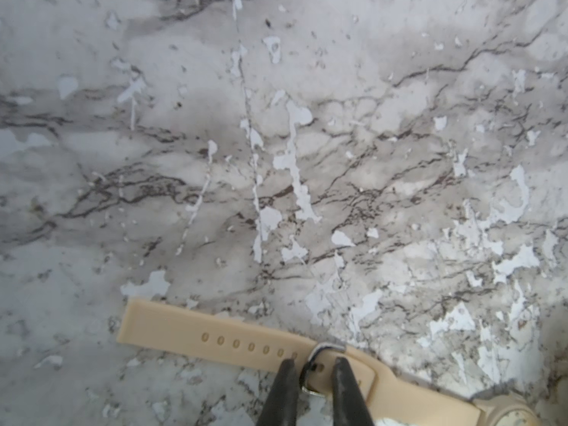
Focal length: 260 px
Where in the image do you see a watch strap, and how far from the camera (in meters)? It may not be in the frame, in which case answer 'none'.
column 215, row 339, 0.093 meters
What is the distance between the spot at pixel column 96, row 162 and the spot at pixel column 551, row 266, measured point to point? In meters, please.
0.196 meters.
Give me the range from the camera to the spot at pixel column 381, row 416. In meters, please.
0.098 meters.
